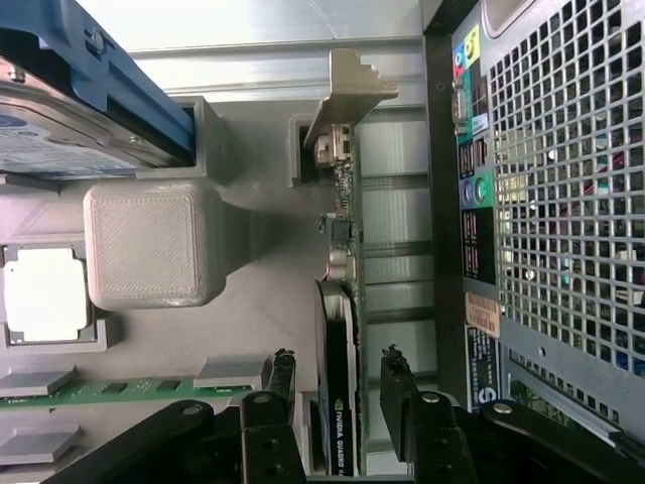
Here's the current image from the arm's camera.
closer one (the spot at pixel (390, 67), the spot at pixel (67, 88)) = the spot at pixel (67, 88)
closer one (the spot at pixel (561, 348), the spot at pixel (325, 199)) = the spot at pixel (561, 348)
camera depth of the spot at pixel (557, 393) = 15 cm
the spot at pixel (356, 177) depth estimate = 16 cm
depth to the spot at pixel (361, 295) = 16 cm
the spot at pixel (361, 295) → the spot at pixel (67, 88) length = 12 cm
